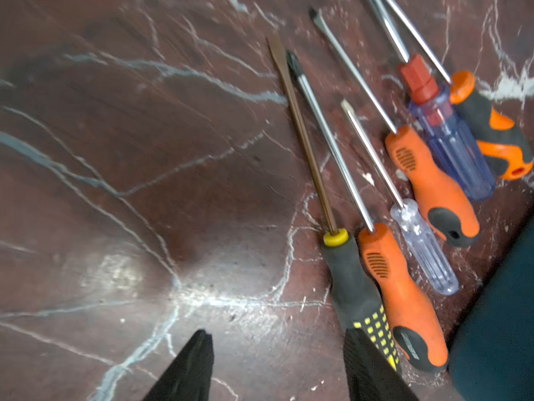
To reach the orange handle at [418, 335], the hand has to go right.
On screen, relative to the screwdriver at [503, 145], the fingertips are lower.
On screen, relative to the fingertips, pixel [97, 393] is lower.
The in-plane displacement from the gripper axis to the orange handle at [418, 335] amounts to 8.3 cm right and 4.9 cm down.
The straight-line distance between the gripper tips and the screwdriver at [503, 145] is 16.5 cm.
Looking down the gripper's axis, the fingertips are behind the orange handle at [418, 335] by 3.6 cm.
